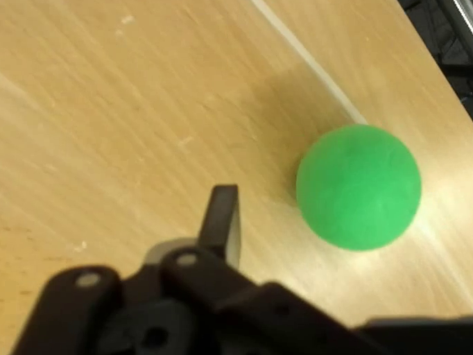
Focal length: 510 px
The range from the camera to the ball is 9 inches.
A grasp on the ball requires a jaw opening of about 2 inches.
